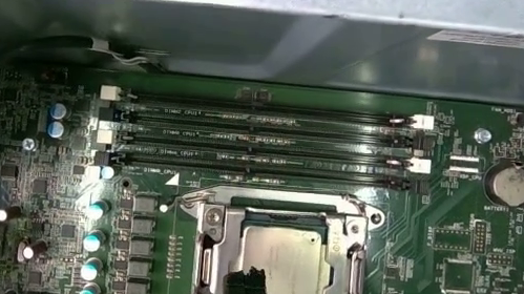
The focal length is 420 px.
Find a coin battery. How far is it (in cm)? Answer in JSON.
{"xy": [509, 184], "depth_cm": 20.5}
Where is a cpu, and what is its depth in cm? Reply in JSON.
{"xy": [284, 261], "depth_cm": 19.9}
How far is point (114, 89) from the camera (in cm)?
19.0
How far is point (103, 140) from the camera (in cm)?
19.0
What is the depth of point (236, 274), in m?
0.149
